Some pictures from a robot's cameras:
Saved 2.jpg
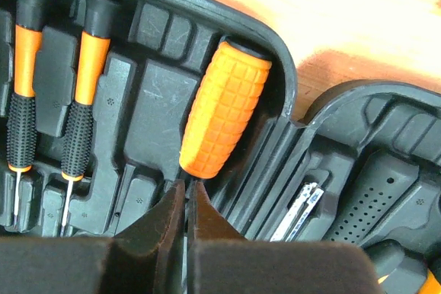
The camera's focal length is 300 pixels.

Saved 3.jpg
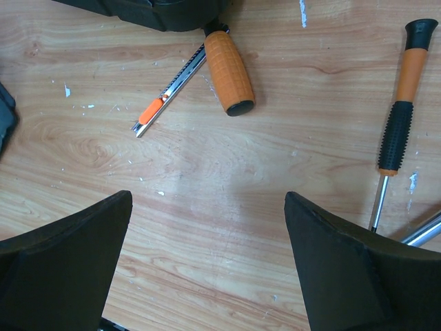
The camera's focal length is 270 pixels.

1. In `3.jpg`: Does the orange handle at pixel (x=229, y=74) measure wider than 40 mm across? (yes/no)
No
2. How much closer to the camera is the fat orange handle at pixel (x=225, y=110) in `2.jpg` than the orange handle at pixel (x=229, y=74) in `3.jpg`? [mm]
72
